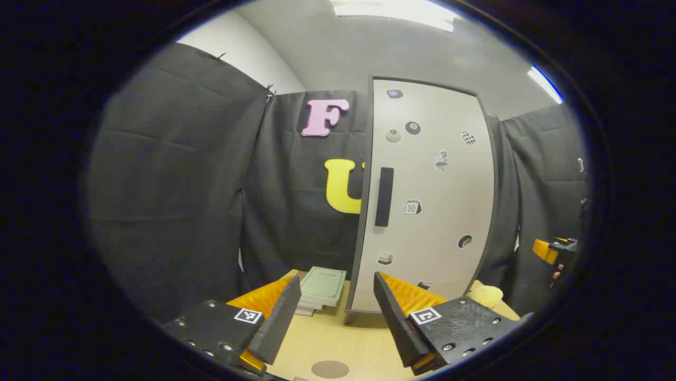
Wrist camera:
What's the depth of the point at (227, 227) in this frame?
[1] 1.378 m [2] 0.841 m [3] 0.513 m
2

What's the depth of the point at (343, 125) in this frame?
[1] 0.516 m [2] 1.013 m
2

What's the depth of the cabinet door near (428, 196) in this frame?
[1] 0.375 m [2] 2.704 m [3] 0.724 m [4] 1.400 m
1

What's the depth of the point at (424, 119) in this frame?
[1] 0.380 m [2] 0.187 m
1

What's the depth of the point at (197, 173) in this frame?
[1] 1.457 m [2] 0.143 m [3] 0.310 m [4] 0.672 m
4

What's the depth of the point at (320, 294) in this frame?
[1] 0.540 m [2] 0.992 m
1

